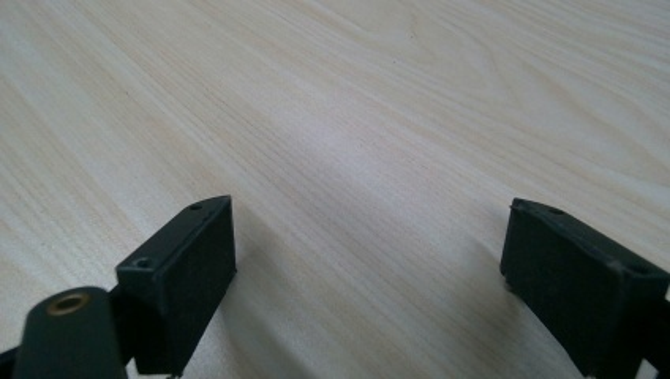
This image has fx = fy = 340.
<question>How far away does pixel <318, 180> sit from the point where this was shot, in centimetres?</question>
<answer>About 11.5 cm.</answer>
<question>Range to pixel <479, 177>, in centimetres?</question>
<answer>Somewhere near 11.6 cm.</answer>
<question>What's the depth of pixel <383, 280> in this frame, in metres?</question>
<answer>0.099 m or so.</answer>
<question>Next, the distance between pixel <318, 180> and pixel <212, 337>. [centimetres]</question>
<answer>Around 5.6 cm, point to point.</answer>
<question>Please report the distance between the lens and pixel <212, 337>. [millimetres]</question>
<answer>I'd say 92 mm.</answer>
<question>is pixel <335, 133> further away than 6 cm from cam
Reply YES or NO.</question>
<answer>YES.</answer>
